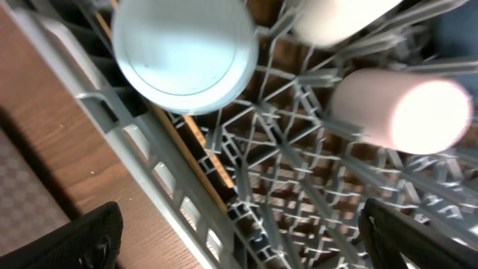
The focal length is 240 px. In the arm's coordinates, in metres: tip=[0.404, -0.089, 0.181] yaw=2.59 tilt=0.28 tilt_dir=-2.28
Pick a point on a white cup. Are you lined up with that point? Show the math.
White cup: pixel (411, 108)
Going straight down, the gripper lands at: (230, 142)
Offset right in the picture ~ 0.126 m
Offset up in the picture ~ 0.042 m
Picture right, in the arm's axes = (cos(yaw), sin(yaw)) = (cos(2.59), sin(2.59)) = (-0.852, 0.524)
Picture up, in the arm's axes = (-sin(yaw), cos(yaw)) = (-0.524, -0.852)
Move = offset right * picture right + offset up * picture up = 0.126 * (-0.852, 0.524) + 0.042 * (-0.524, -0.852) = (-0.129, 0.030) m
Goal = tip + move = (0.404, -0.089) + (-0.129, 0.030) = (0.275, -0.059) m
Distance to move = sqrt((-0.129)**2 + 0.030**2) = 0.132 m
Lined up (within 0.02 m)? 0.132 >= 0.02, so no
